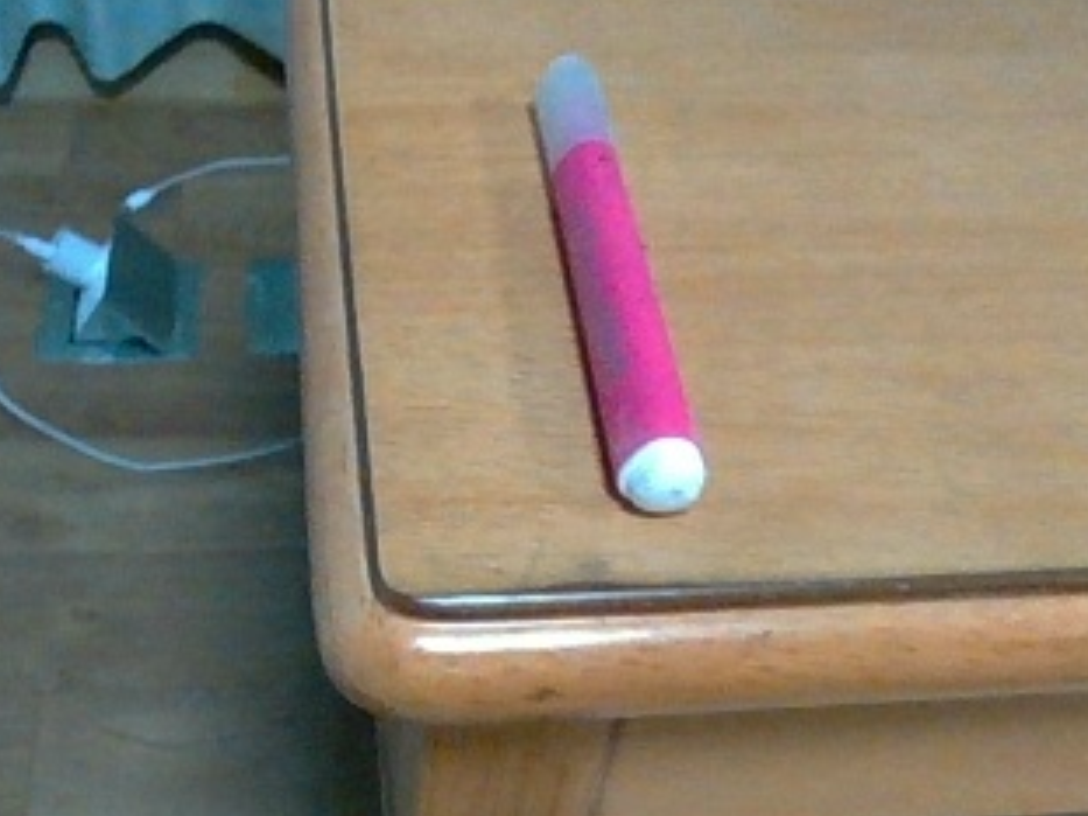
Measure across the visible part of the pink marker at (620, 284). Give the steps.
Real size ~ 1.7 cm
Opposite edges: (570, 296), (652, 277)
Size in the image = sqrt((652 - 570)**2 + (296 - 277)**2) = 84 px
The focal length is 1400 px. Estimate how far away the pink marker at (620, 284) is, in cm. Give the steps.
Distance = focal length * real size / size in the image = 1400 * 1.7 / 84 = 28.3 cm
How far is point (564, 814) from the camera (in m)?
0.29
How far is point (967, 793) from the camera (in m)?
0.30
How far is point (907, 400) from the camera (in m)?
0.27
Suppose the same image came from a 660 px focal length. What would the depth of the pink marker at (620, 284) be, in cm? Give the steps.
Distance = focal length * real size / size in the image = 660 * 1.7 / 84 = 13.4 cm
